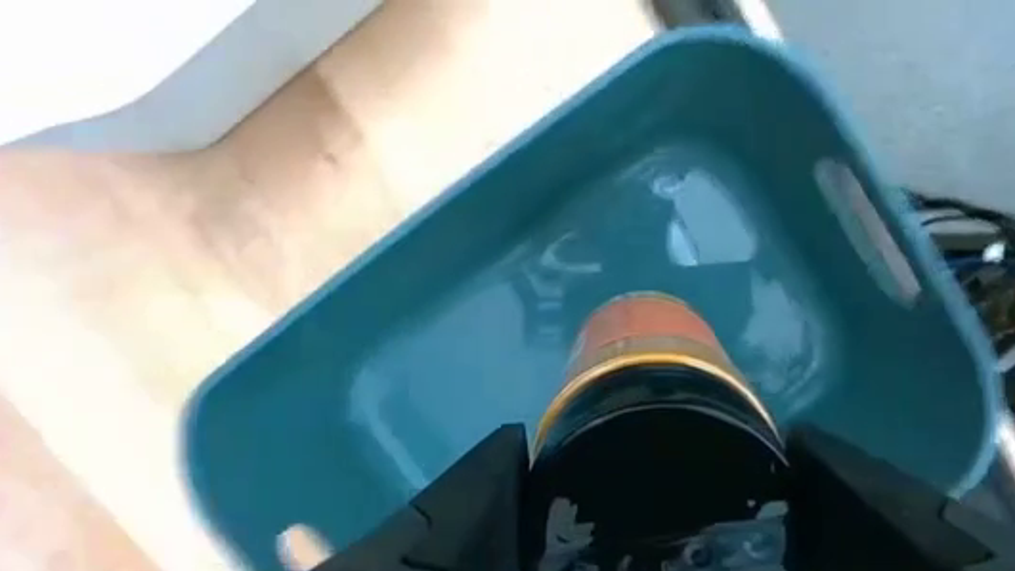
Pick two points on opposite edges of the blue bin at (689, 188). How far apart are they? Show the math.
Real span ≈ 16.4 cm
Edge pixels: (275, 325), (932, 249)
Apparent span = √((932 − 275)² + (325 − 249)²) = 661 px
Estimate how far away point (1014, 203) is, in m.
1.02
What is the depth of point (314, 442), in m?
0.22
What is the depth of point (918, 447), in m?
0.18
